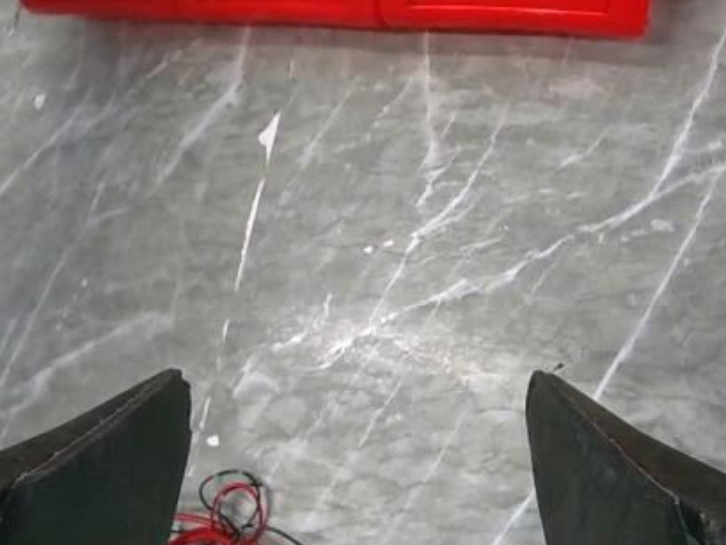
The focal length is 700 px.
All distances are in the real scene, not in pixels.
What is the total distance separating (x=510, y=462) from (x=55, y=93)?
14.11 inches

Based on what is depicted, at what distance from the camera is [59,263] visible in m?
0.41

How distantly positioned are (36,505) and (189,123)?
1.121ft

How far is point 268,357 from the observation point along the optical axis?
1.126 ft

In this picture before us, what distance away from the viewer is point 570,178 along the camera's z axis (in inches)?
12.18

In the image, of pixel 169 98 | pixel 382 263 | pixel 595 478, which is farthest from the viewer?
pixel 169 98

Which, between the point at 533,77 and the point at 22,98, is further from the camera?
the point at 22,98

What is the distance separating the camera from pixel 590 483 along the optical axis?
0.334 ft

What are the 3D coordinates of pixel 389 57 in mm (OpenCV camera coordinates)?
(14, -110, 362)

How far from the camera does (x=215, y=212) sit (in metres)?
0.38

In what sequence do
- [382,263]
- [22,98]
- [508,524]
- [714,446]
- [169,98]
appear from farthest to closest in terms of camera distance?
[22,98], [169,98], [382,263], [508,524], [714,446]

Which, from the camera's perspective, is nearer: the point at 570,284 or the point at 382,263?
the point at 570,284

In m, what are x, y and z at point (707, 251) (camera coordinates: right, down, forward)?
(0.140, -0.009, 0.280)

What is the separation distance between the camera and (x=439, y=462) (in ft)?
0.98

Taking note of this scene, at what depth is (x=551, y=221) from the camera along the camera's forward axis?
1.010 ft

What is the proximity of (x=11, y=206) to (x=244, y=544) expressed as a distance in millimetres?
262

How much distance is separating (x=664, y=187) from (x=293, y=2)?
200 mm

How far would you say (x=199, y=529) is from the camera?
32.8 centimetres

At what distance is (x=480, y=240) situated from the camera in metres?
0.32

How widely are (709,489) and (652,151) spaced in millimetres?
244

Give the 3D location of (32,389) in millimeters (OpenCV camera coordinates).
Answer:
(-186, 66, 395)

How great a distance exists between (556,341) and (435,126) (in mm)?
120

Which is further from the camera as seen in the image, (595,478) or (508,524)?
(508,524)
